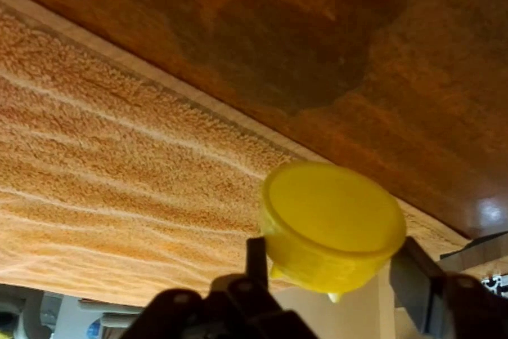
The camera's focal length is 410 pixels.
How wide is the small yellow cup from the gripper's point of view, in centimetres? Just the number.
5
